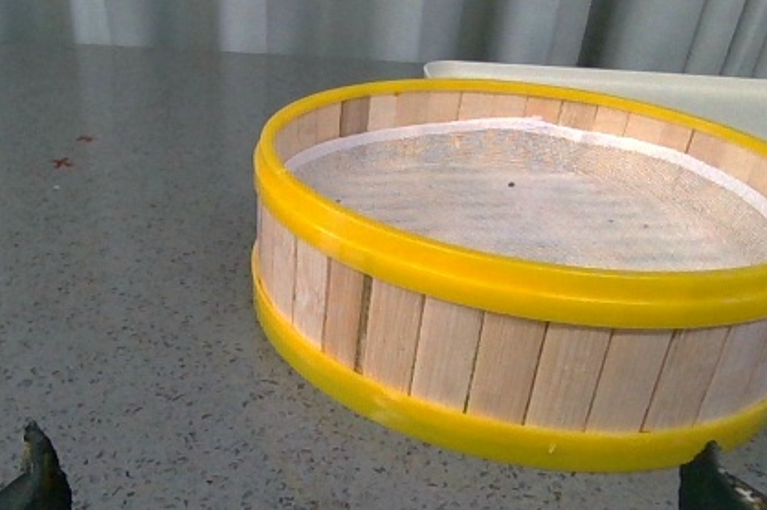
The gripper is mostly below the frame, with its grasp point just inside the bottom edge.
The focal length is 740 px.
<question>Should the TCP slide left or right to align with the steamer basket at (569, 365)?</question>
<answer>Right.</answer>
<question>Distance of the steamer basket from the lens?</question>
<answer>Around 8.1 in.</answer>
